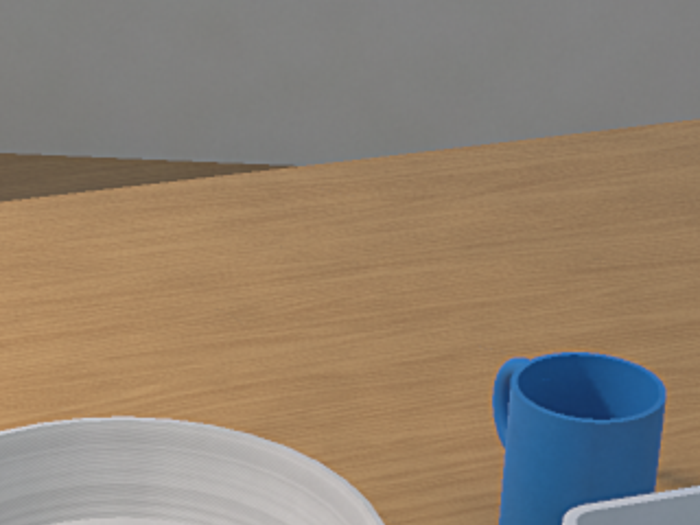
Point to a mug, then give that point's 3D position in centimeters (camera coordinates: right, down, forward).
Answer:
[572, 449], at (10.0, 8.5, 99.5)

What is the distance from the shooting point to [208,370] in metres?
1.20

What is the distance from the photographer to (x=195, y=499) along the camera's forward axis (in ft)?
3.41

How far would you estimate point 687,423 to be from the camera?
1.17 m

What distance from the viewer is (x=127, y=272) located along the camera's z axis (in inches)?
51.68

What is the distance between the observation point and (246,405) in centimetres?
116.2
